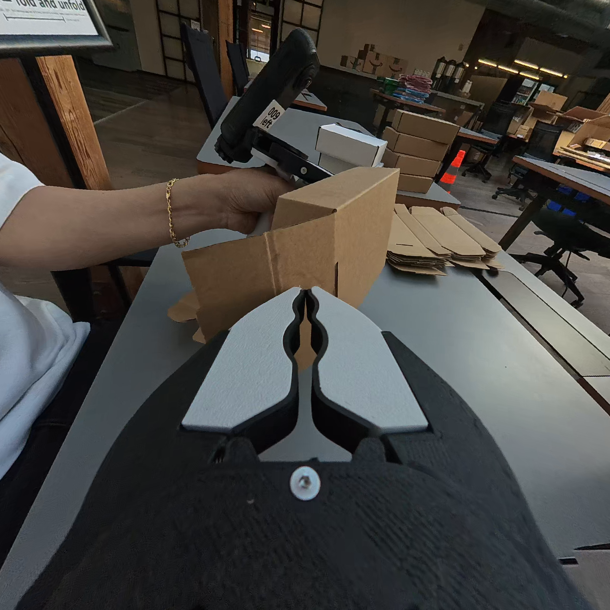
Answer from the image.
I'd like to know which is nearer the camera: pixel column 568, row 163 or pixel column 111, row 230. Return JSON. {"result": "pixel column 111, row 230"}
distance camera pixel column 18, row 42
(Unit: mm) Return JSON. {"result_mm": 394}
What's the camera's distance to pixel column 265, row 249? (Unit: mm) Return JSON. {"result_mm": 133}
